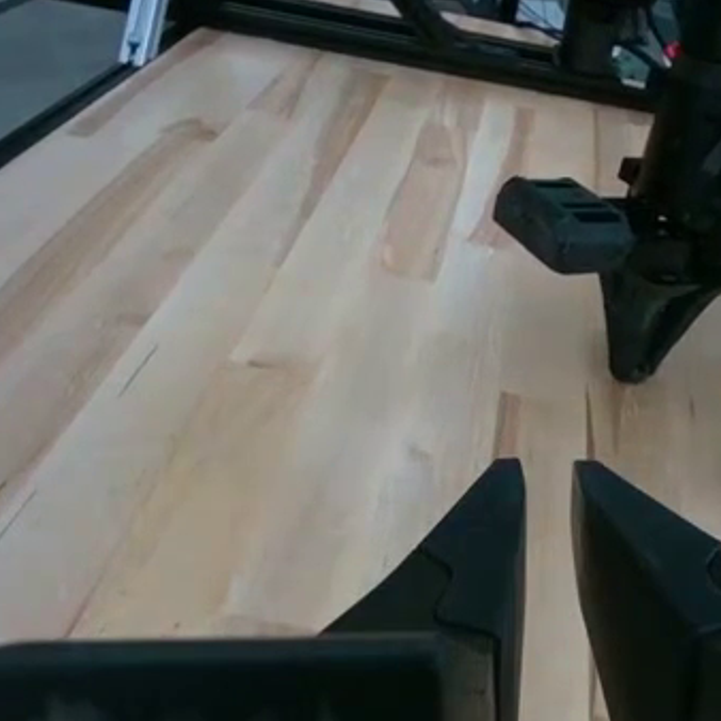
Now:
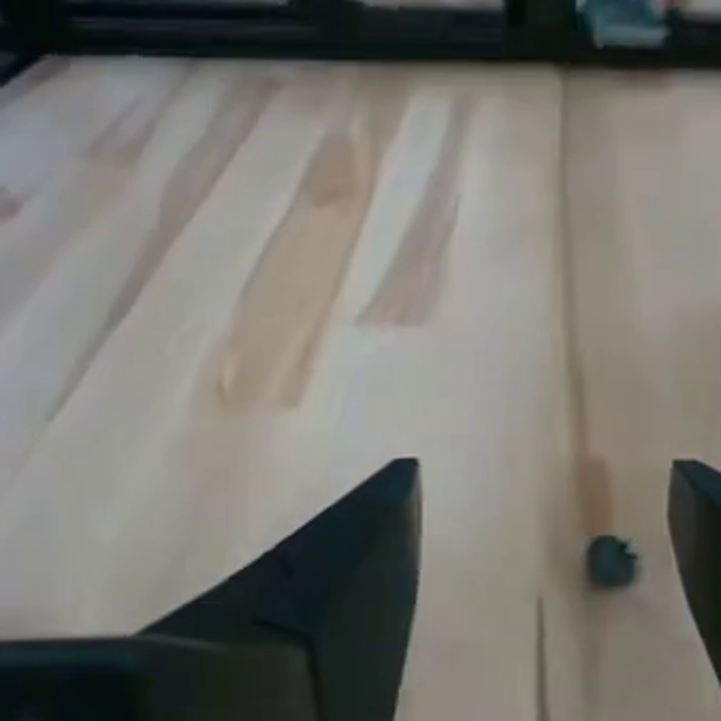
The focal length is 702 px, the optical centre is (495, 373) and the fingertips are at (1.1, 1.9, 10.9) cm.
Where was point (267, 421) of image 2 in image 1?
[415, 288]
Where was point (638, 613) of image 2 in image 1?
[641, 406]
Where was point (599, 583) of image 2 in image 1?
[616, 375]
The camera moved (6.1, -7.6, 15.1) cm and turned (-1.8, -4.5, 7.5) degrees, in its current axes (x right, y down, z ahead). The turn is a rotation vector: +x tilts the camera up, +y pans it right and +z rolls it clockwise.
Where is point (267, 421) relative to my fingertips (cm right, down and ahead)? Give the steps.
Same point in image 1: (415, 288)
Lens distortion: small
With the camera's turn undone = (415, 288) rotated by (1.8, 4.5, -7.5) degrees = (458, 274)
Shift in x = 458 - 267 = 191 px
Pixels from centre = 458 - 495 = -37 px
Depth = (focal length × move right - pixels from centre × move ahead) / shift = (702 × 6.1 - (-37) × 15.1) / 191 = (4282.2 - (-558.7)) / 191 = 4840.9 / 191 = 25.3 cm
Right of the camera = (x - centre x) × depth / focal length = (267 - 495) × 25.3 / 702 = -8.2 cm
Down from the camera = (y - centre y) × depth / focal length = (421 - 373) × 25.3 / 702 = 1.7 cm
Offset = (right, down, depth) - fingertips = (-8.2, 1.7, 25.3) - (1.1, 1.9, 10.9) = (-9.3, -0.2, 14.4) cm
Is that point where the fingertips would close? no
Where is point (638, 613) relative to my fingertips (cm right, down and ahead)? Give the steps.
Same point in image 1: (641, 406)
Lens distortion: small
With the camera's turn undone = (641, 406) rotated by (1.8, 4.5, -7.5) degrees = (701, 361)
Shift in y = 361 - 613 = -252 px
Pixels from centre = 361 - 373 = -12 px
Depth = (focal length × move down - pixels from centre × move ahead) / shift = (702 × (-7.6) - (-12) × 15.1) / (-252) = (-5335.2 - (-181.2)) / (-252) = -5154 / (-252) = 20.5 cm
Right of the camera = (x - centre x) × depth / focal length = (638 - 495) × 20.5 / 702 = 4.2 cm
Down from the camera = (y - centre y) × depth / focal length = (613 - 373) × 20.5 / 702 = 7.0 cm
Offset = (right, down, depth) - fingertips = (4.2, 7.0, 20.5) - (1.1, 1.9, 10.9) = (3.1, 5.1, 9.6) cm
Is that point where the fingertips would close? no
